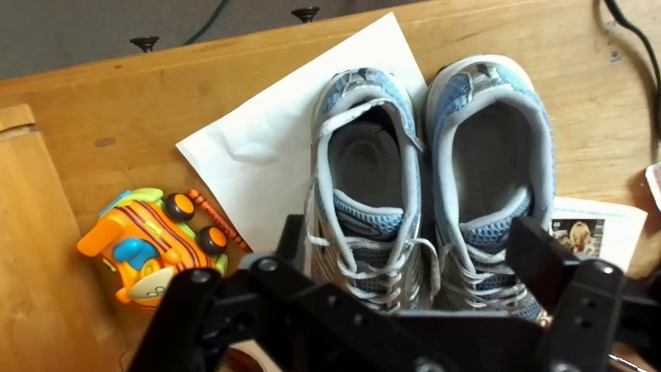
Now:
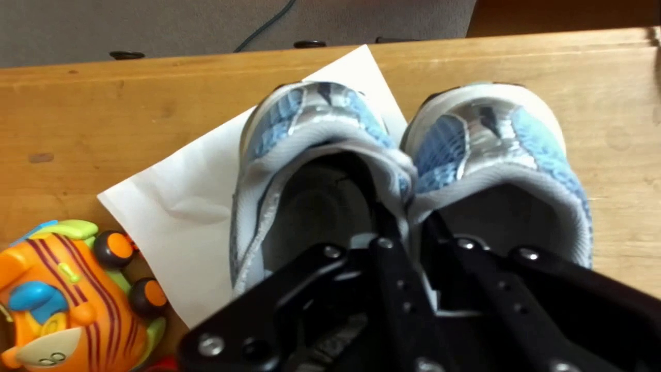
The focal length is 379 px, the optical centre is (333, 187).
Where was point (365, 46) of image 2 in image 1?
[356, 15]
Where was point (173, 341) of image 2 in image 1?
[235, 272]
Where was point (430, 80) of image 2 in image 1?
[415, 38]
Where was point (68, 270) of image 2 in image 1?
[153, 226]
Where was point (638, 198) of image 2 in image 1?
[585, 114]
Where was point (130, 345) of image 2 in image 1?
hidden
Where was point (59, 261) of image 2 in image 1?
[145, 220]
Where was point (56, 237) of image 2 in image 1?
[137, 202]
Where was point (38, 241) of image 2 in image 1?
[125, 207]
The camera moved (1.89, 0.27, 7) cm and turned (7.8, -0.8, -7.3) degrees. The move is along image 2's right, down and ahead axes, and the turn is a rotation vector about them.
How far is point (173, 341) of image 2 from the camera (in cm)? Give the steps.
In image 1: (235, 272)
Lens distortion: small
With the camera's turn undone = (235, 272) rotated by (-7.8, 0.8, 7.3) degrees = (223, 314)
Disparity in x = 223 - 173 = 50 px
Pixels from centre = 223 - 333 = -110 px
Depth = (focal length * move right - pixels from centre * move ahead) / disparity = (379 * 1.89 - (-110) * 7) / 50 = (716.31 - (-770)) / 50 = 1486.31 / 50 = 29.7 cm
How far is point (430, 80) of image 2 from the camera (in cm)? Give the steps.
In image 1: (415, 38)
Lens distortion: small
With the camera's turn undone = (415, 38) rotated by (-7.8, 0.8, 7.3) degrees = (432, 106)
Disparity in y = 106 - 80 = 26 px
Pixels from centre = 106 - 187 = -81 px
Depth = (focal length * move down - pixels from centre * move ahead) / disparity = (379 * 0.27 - (-81) * 7) / 26 = (102.33 - (-567)) / 26 = 669.33 / 26 = 25.7 cm
